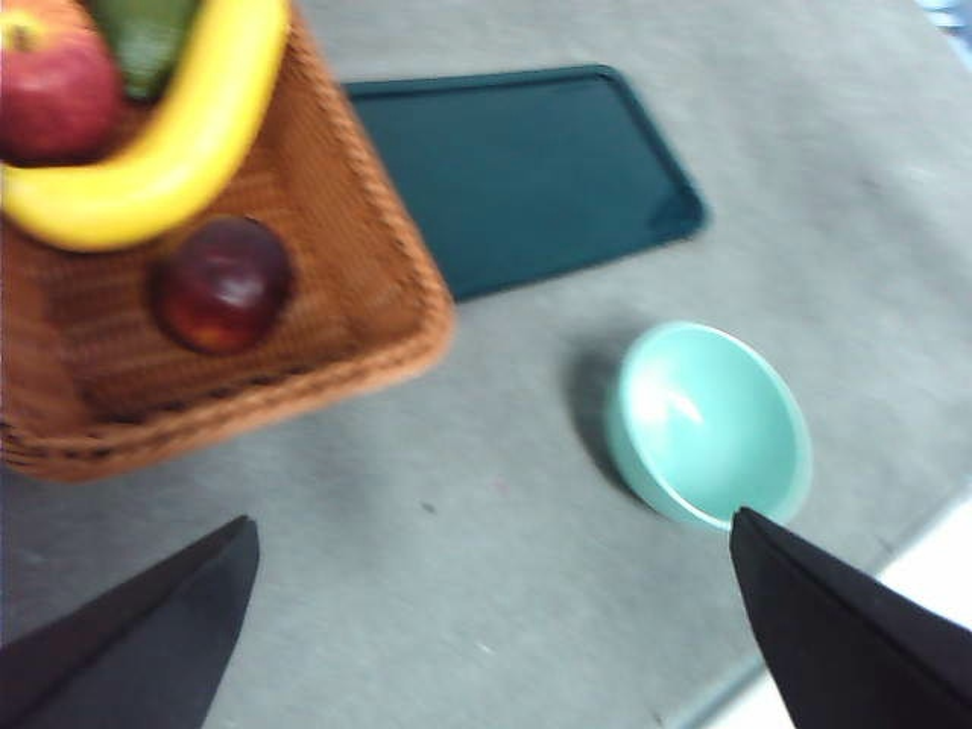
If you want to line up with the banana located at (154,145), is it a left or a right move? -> left
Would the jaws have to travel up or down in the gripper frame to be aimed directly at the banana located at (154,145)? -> up
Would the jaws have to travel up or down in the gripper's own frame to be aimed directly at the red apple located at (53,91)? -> up
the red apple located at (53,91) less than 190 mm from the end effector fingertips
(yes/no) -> no
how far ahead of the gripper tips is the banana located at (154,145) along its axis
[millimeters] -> 236 mm
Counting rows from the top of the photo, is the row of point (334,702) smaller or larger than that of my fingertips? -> larger
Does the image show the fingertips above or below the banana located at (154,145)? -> below
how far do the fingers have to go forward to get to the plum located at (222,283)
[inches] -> 7.2 in
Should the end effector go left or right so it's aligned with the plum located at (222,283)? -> left
